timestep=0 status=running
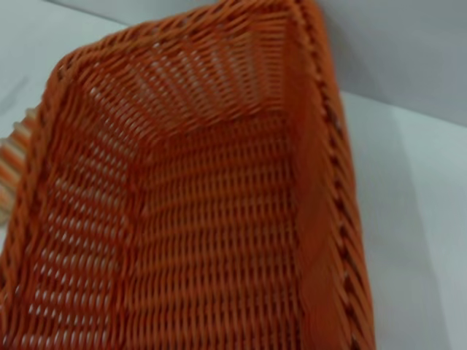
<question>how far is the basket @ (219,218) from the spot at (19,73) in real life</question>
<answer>13.4 inches</answer>
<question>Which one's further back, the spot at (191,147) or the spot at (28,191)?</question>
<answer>the spot at (191,147)</answer>
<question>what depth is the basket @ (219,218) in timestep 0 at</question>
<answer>12.5 inches</answer>
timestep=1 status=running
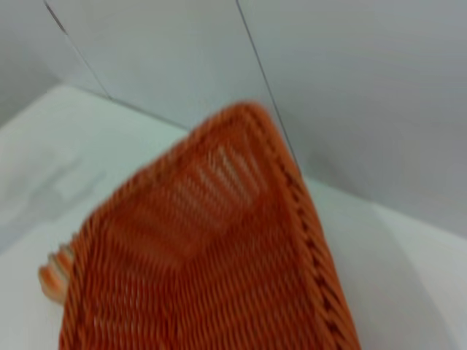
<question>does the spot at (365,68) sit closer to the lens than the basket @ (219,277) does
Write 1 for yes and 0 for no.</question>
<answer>1</answer>
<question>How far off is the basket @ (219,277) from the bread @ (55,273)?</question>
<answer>6.4 inches</answer>
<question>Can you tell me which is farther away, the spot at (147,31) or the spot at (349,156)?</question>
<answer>the spot at (147,31)</answer>
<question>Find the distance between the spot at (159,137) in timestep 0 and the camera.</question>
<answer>14.7 inches</answer>
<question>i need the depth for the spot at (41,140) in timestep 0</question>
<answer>12.0 inches</answer>
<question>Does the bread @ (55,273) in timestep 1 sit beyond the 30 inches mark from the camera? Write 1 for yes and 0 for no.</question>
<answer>0</answer>
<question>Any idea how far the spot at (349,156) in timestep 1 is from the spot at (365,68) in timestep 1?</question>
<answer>3.6 inches</answer>
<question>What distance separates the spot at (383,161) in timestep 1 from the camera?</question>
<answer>13.7 inches</answer>
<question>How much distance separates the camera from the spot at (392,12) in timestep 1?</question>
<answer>10.2 inches</answer>
